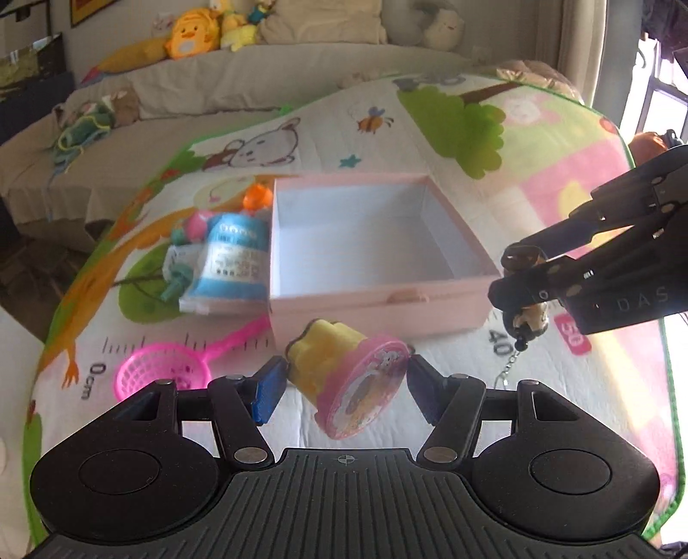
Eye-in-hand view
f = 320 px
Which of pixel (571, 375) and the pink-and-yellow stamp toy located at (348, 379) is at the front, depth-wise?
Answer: the pink-and-yellow stamp toy located at (348, 379)
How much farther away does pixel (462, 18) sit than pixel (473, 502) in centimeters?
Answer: 79.6 cm
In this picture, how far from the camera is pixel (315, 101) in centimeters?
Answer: 75.2 cm
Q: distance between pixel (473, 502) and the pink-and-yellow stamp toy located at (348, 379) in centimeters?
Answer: 7.2 cm
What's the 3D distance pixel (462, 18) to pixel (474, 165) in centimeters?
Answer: 90.9 cm
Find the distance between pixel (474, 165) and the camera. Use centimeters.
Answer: 47.6 cm
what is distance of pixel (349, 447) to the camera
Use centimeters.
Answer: 21.8 cm
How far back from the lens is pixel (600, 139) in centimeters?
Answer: 36.3 cm
